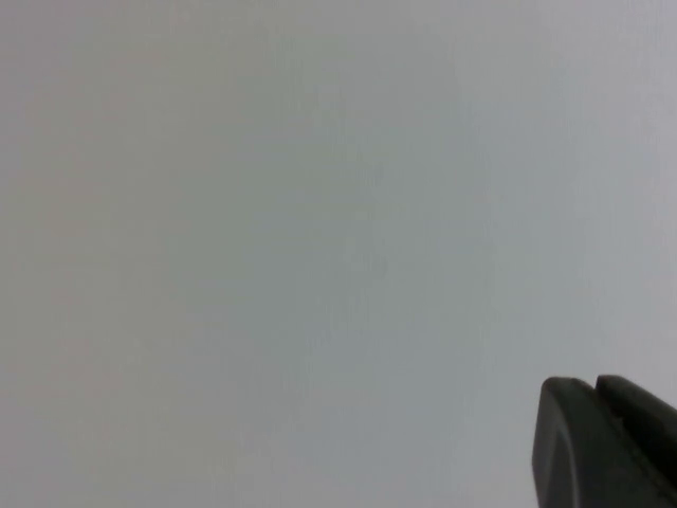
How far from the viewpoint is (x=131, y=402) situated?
42.4 cm

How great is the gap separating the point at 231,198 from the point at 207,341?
0.313 feet

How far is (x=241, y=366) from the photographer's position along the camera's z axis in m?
0.42

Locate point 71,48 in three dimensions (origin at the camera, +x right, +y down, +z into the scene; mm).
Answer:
(-160, -131, 392)

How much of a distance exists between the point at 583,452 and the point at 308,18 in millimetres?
361

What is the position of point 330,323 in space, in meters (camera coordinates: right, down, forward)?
(-0.003, 0.040, 0.424)

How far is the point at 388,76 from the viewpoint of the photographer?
40.4 cm

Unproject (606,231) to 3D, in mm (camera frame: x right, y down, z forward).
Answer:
(181, -21, 427)

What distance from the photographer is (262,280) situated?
41.8cm

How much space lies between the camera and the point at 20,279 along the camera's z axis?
410 mm

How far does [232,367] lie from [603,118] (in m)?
0.29

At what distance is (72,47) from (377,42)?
7.34 inches

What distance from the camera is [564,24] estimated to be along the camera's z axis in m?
0.41

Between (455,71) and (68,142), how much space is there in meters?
0.25

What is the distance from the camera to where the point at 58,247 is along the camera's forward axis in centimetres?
40.8

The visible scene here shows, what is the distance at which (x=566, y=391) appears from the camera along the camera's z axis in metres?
0.10

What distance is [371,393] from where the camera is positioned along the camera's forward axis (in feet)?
1.42

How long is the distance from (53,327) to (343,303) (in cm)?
18.8
